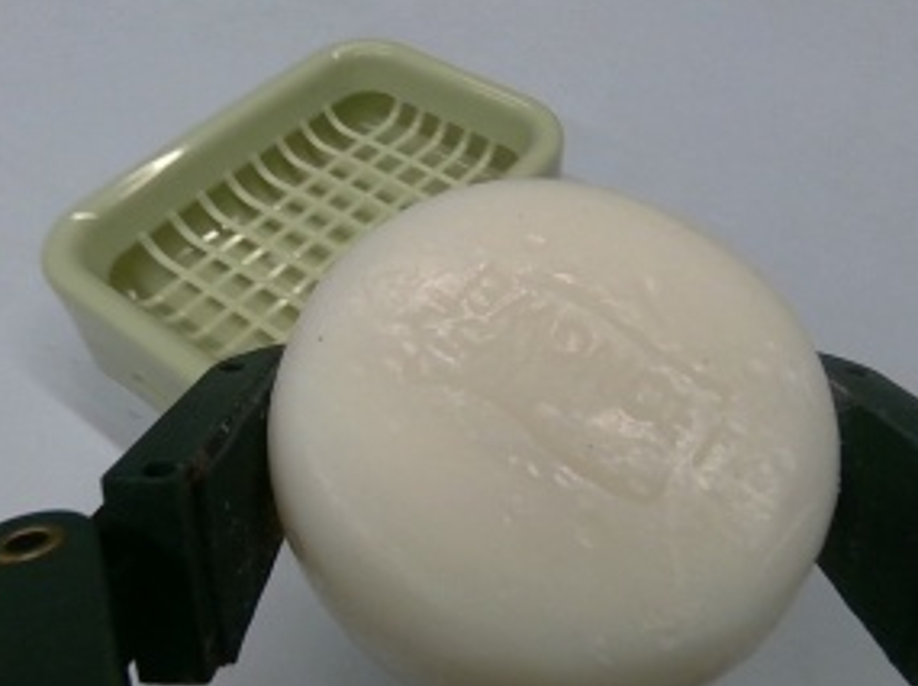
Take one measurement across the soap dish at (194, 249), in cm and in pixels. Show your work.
Real size ≈ 12.4 cm
Edge pixels: (81, 331), (487, 80)
Size in the image = sqrt((487 - 81)^2 + (331 - 80)^2) = 477 px
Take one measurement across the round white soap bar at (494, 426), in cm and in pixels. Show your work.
Real size ≈ 5.8 cm
Edge pixels: (298, 328), (800, 579)
Size in the image = sqrt((800 - 298)^2 + (579 - 328)^2) = 561 px
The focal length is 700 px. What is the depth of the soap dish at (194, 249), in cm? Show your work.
Depth = focal length * real size / size in the image = 700 * 12.4 / 477 = 18.2 cm
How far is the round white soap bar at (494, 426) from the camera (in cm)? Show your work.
Depth = focal length * real size / size in the image = 700 * 5.8 / 561 = 7.2 cm
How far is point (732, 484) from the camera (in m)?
0.069
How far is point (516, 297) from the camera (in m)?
0.077
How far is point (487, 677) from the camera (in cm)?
6.4
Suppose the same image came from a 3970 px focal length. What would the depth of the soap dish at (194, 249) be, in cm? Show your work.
Depth = focal length * real size / size in the image = 3970 * 12.4 / 477 = 103.2 cm
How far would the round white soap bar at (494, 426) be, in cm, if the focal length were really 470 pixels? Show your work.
Depth = focal length * real size / size in the image = 470 * 5.8 / 561 = 4.9 cm
